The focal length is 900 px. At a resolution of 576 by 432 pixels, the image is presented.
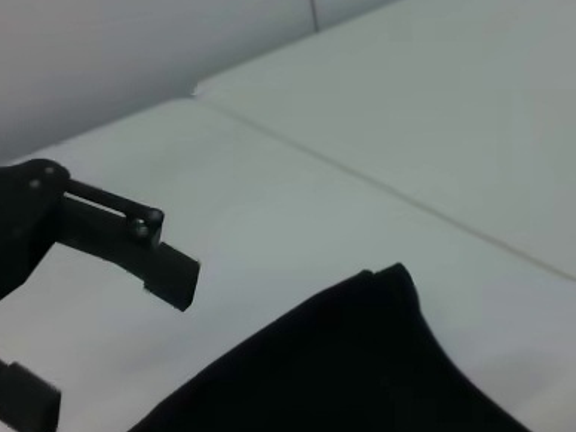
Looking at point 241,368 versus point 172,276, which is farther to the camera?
point 241,368

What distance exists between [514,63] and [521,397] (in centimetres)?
42.3

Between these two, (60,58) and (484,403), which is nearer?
(484,403)

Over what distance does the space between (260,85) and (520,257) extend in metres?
0.387

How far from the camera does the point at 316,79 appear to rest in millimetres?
844

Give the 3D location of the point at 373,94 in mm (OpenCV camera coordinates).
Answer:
(75, -108, 788)

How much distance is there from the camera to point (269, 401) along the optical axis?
0.455 metres

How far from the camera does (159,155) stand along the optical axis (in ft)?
2.505

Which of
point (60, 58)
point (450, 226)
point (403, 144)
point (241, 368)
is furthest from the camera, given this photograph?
point (60, 58)

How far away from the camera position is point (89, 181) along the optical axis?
741mm

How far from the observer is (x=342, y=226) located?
607mm

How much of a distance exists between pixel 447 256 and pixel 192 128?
0.322 meters

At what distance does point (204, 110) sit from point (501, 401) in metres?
0.469

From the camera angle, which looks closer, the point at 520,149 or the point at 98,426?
the point at 98,426

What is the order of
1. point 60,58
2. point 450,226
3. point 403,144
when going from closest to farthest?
point 450,226 → point 403,144 → point 60,58

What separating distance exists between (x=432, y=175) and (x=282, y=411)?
0.254 m

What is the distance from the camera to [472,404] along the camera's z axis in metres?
0.437

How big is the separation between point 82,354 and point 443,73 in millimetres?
423

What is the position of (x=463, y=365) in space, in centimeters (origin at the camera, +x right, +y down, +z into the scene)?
(9.0, 7.7, 46.7)

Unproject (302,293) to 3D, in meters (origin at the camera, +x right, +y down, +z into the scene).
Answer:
(0.009, 0.047, 0.548)

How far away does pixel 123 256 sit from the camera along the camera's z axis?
374mm

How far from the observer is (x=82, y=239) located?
0.370 m

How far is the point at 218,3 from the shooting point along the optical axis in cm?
91.7
